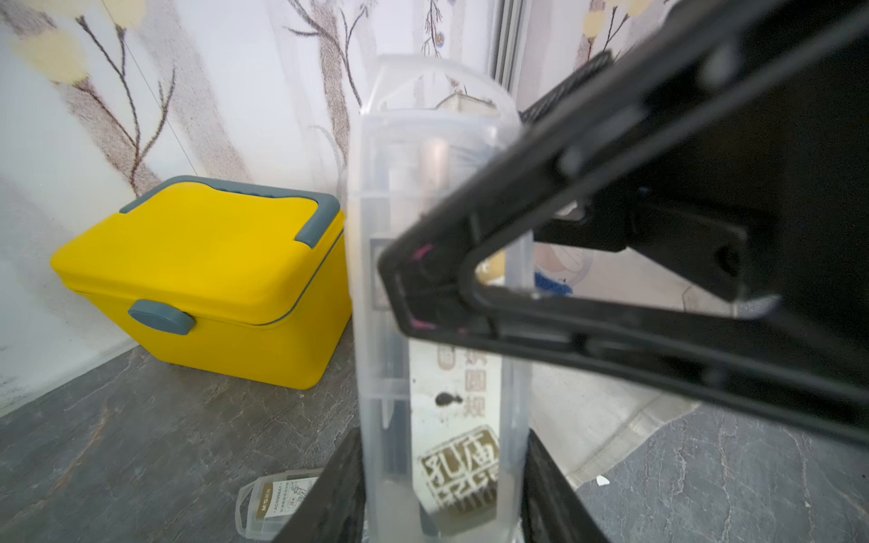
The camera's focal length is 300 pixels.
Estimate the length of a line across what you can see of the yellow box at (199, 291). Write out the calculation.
Real size ~ 19.0 cm
Opposite edges: (185, 365), (222, 181)
Size in pixels = sqrt((222 - 185)**2 + (365 - 181)**2) = 188 px
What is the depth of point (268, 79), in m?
0.38
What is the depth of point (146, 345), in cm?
32.1
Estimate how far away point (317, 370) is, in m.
0.33
